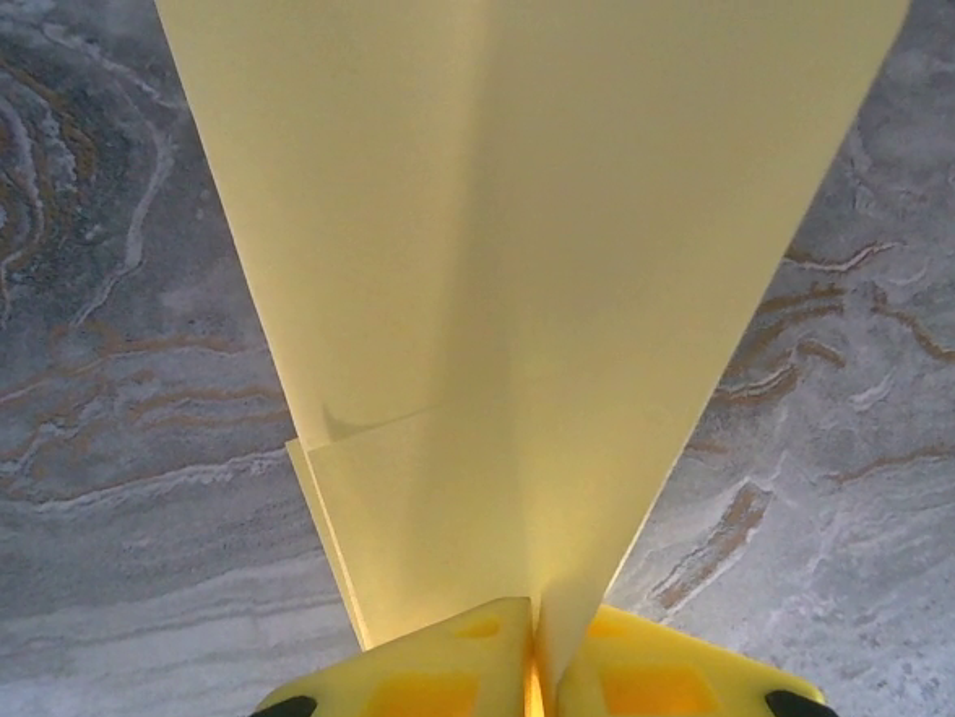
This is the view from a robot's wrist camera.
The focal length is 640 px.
- Work out whether, in its camera frame, the gripper shifts up or down to point straight at the yellow paper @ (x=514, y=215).
- up
- The yellow paper sideways from the fingers: how far?
- 4 millimeters left
- How much approach distance remains between the fingertips and the yellow paper?
- approx. 31 millimeters
